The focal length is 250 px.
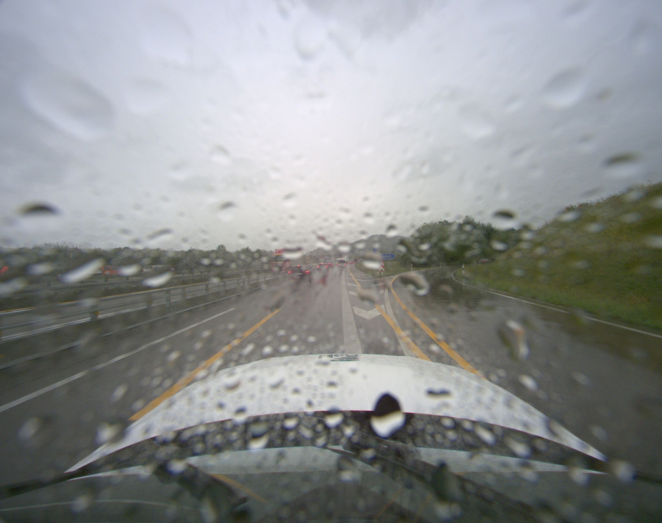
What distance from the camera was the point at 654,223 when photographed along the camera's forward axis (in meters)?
12.1

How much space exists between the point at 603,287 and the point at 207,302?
16.2m

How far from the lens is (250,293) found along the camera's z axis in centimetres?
1427

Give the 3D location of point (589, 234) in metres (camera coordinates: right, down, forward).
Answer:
(16.66, -1.64, 16.24)

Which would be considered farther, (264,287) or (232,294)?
(264,287)

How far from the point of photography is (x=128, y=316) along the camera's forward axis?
6.06m

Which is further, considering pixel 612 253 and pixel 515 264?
pixel 515 264

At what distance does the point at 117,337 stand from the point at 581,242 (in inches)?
912

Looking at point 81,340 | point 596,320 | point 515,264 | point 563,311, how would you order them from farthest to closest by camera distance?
point 515,264 > point 563,311 > point 596,320 > point 81,340

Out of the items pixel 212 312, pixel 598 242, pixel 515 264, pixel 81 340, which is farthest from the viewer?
pixel 515 264

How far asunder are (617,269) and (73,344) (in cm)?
1856

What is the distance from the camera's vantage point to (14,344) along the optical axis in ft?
12.9

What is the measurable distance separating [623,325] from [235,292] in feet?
42.6

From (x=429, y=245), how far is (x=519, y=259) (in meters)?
40.5

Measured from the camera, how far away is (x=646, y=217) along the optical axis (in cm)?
1325

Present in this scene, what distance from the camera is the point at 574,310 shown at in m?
7.68

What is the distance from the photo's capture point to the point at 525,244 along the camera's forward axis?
90.2ft

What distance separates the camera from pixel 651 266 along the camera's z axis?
956cm

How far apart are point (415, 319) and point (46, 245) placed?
203 feet

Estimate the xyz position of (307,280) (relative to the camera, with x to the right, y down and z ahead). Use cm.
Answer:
(-205, 146, 1789)

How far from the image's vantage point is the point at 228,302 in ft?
37.5

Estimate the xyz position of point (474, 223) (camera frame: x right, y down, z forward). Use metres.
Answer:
(42.46, -10.87, 75.57)

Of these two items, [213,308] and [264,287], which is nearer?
[213,308]
